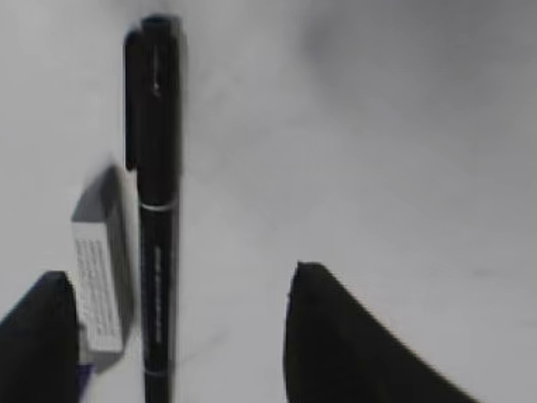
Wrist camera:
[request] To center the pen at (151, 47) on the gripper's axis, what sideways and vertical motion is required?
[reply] 0.6 centimeters to the left / 3.3 centimeters up
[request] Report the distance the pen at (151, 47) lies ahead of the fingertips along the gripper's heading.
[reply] 6.4 centimeters
